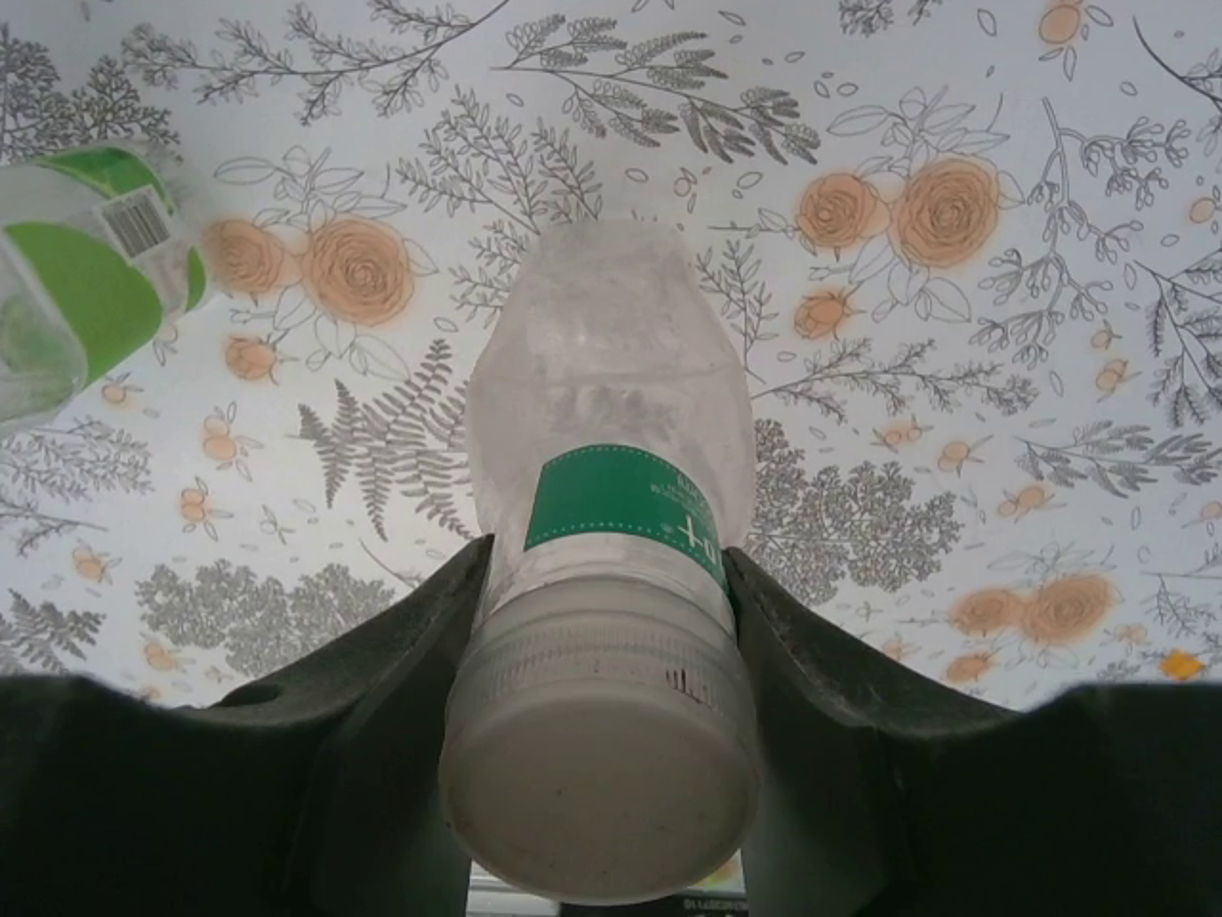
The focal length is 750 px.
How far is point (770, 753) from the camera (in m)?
0.093
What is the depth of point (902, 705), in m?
0.068
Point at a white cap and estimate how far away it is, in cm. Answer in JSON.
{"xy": [600, 774], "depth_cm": 8.8}
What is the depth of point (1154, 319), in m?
0.297
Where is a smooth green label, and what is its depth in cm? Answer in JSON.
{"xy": [596, 488], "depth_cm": 11.7}
